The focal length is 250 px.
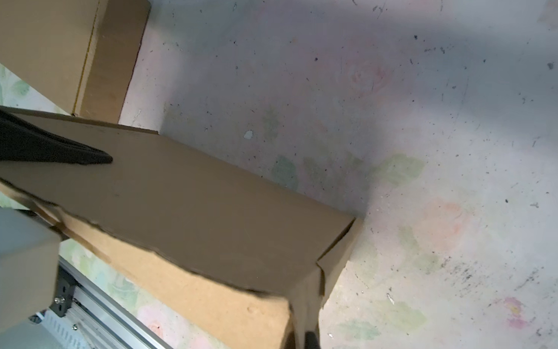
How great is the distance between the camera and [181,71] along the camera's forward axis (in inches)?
13.72

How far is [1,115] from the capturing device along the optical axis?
0.162m

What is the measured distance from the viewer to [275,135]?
0.296m

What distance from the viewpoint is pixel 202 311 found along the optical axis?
4.75 inches

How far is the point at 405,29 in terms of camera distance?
0.801 ft

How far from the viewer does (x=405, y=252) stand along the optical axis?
240 mm

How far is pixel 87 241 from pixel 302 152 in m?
0.197

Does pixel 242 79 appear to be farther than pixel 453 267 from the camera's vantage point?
Yes

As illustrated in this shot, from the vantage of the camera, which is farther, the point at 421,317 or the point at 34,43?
the point at 34,43

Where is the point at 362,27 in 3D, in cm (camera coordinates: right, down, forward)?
(8.4, -13.5, 26.0)

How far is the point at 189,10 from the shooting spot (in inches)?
13.51

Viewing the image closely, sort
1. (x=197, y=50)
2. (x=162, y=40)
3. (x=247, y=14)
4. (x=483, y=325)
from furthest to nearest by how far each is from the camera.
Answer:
1. (x=162, y=40)
2. (x=197, y=50)
3. (x=247, y=14)
4. (x=483, y=325)

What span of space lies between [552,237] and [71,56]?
53.4 cm

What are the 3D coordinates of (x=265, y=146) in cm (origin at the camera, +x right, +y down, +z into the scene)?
(-1.3, -2.8, 30.1)

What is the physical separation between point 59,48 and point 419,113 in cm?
42.8

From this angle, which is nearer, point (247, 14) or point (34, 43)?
point (247, 14)

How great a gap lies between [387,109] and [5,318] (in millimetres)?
275

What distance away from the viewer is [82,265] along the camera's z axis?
43.3 centimetres

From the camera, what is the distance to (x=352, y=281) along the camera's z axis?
260mm

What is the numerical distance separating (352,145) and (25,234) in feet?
0.785

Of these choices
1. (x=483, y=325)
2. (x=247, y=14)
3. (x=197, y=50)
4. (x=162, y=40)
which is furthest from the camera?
(x=162, y=40)

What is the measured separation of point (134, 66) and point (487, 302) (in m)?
0.487

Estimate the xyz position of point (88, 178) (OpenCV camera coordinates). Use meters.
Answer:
(-0.109, 0.003, 0.157)
